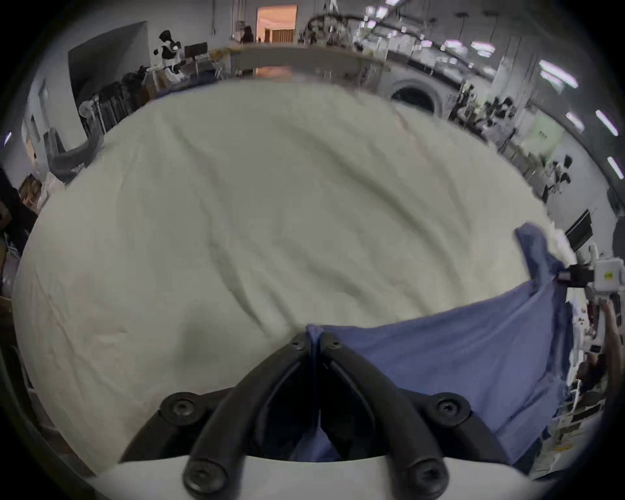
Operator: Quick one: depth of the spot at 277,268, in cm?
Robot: roughly 14.8cm
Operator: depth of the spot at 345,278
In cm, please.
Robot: roughly 15.2cm
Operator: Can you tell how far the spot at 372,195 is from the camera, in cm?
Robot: roughly 20.2cm
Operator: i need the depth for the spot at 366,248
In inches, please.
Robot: roughly 6.6in
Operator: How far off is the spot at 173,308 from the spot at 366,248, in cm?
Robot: roughly 17.8cm
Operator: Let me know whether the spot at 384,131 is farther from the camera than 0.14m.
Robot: yes
